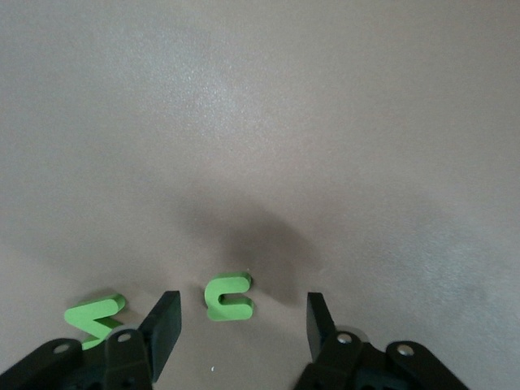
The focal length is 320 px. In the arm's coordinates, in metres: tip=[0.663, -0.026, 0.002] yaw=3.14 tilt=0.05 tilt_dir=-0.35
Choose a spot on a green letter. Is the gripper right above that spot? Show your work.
Green letter: at (214, 297)
Spot straight below the gripper: (242, 317)
Gap right in the picture ≈ -0.014 m
Gap up in the picture ≈ 0.010 m
Picture right, in the arm's axes = (cos(yaw), sin(yaw)) = (cos(3.14), sin(3.14)) = (-1.000, 0.002)
Picture up, in the arm's axes = (-sin(yaw), cos(yaw)) = (-0.002, -1.000)
Move = gap right × picture right + gap up × picture up = -0.014 × (-1.000, 0.002) + 0.010 × (-0.002, -1.000) = (0.014, -0.010) m
Goal = tip + move = (0.663, -0.026) + (0.014, -0.010) = (0.677, -0.036) m
Length of the move = √(0.014² + (-0.010)²) = 0.017 m
Lined up (within 0.02 m)? 0.017 < 0.02, so yes
